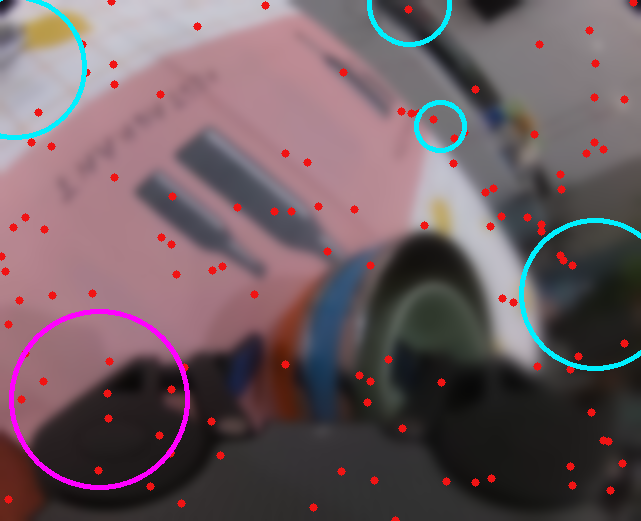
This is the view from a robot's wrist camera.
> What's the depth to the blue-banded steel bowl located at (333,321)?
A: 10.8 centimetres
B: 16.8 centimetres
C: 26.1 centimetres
A
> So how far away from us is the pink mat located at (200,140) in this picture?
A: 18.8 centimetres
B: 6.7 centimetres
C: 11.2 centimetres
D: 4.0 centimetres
A
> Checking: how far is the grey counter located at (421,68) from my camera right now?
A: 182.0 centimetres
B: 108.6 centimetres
B
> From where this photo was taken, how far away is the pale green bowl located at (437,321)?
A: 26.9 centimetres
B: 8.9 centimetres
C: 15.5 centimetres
C
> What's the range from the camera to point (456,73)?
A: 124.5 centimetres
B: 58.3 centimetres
A
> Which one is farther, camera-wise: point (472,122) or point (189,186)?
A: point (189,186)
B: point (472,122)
B
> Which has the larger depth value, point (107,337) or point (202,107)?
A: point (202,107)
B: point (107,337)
A
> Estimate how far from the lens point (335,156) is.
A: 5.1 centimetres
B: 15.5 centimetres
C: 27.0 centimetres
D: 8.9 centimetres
C
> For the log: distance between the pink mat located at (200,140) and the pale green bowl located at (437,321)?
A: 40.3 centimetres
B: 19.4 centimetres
B
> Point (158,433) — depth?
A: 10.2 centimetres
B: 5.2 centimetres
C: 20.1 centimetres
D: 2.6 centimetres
B
